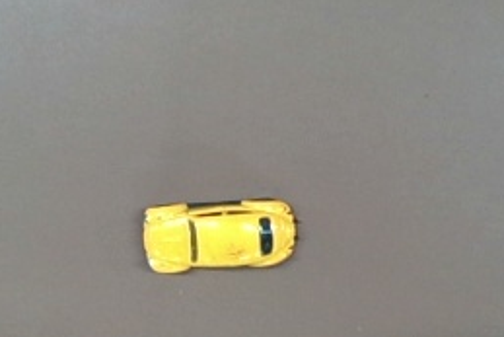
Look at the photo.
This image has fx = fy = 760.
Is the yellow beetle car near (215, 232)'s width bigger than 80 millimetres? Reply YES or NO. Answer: NO.
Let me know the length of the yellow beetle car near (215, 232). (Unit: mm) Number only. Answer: 104
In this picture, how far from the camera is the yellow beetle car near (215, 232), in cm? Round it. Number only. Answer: 51
